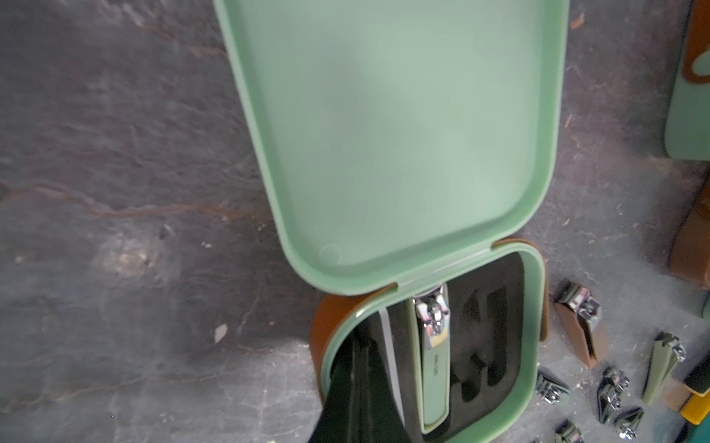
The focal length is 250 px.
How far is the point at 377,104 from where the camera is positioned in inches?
2.91

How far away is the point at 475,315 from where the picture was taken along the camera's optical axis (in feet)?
0.366

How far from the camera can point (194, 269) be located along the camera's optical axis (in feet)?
0.260

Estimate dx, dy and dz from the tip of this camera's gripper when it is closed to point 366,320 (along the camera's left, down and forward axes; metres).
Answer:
(-0.003, -0.016, -0.008)

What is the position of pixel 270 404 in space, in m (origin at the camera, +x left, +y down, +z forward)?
(0.036, 0.073, 0.102)

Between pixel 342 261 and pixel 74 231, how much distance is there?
0.074m

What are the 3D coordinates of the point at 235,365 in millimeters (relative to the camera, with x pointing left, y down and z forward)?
(45, 52, 92)

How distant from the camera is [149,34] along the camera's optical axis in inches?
2.45

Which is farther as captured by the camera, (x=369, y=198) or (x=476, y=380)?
(x=476, y=380)

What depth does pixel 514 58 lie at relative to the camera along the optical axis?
0.088 m

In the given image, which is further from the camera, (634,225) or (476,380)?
(634,225)

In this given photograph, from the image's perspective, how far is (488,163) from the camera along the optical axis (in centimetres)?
9.1

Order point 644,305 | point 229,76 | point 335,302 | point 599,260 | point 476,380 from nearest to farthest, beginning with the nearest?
point 229,76
point 335,302
point 476,380
point 599,260
point 644,305

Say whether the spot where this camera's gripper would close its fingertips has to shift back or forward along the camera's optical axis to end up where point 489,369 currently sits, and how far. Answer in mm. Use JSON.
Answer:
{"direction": "forward", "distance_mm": 32}

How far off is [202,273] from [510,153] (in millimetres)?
117

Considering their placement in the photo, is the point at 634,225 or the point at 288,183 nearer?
the point at 288,183

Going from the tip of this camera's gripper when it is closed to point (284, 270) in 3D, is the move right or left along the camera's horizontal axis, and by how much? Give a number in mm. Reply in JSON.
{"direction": "left", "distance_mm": 26}

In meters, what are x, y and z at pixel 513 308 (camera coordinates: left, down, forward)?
(-0.075, 0.042, 0.120)

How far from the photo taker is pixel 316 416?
112mm

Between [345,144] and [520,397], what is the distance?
0.160 m

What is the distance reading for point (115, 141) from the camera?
0.214ft

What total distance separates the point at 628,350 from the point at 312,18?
334 mm

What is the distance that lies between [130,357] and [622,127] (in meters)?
0.246

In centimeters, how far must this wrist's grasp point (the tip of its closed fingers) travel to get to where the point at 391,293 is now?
3.1

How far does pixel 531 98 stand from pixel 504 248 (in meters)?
0.056

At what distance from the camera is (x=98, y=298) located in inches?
2.84

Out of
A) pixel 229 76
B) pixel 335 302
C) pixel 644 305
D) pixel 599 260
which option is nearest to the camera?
pixel 229 76
